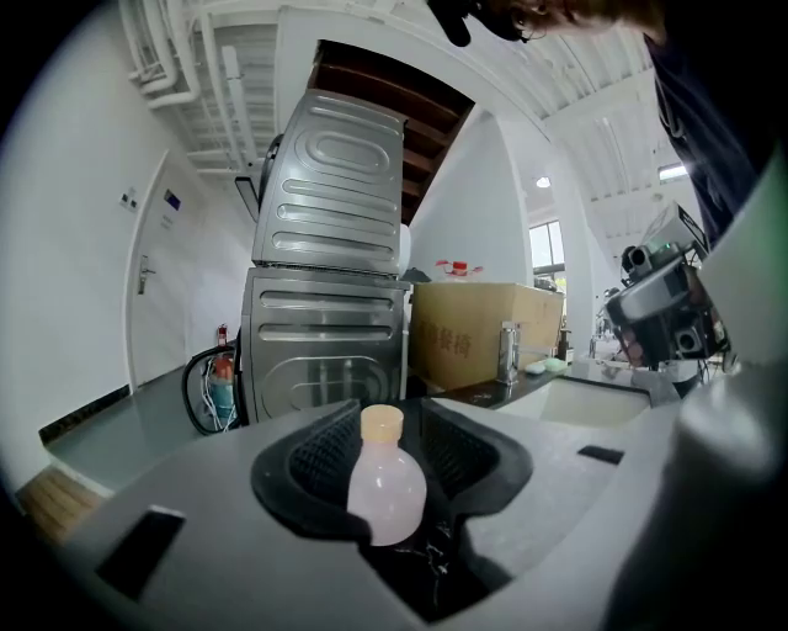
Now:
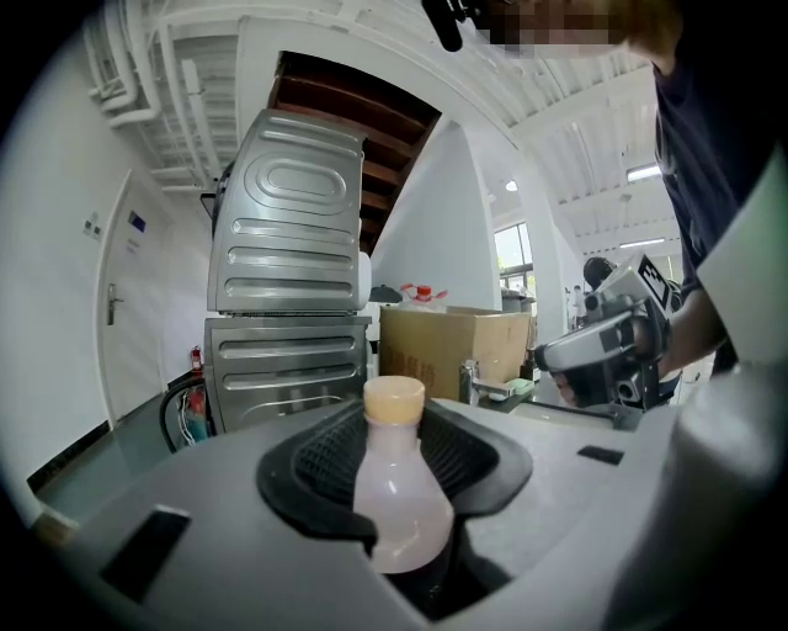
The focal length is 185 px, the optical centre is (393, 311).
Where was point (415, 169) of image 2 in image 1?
[449, 157]
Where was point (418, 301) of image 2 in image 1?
[453, 275]
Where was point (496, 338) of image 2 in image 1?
[533, 310]
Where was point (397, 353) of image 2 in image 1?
[429, 326]
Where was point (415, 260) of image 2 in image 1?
[446, 246]
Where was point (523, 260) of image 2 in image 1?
[553, 261]
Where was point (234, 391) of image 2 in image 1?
[269, 341]
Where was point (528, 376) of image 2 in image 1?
[562, 356]
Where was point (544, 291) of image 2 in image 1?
[574, 289]
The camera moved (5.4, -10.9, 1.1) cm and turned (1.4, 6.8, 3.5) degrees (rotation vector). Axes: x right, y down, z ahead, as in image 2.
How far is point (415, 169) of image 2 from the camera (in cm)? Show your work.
Match in image 1: (449, 157)
Lens distortion: too large to triangulate
Depth by eye ≈ 149.9 cm
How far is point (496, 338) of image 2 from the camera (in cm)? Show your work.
Match in image 1: (533, 310)
Lens distortion: too large to triangulate
Depth by eye ≈ 60.1 cm
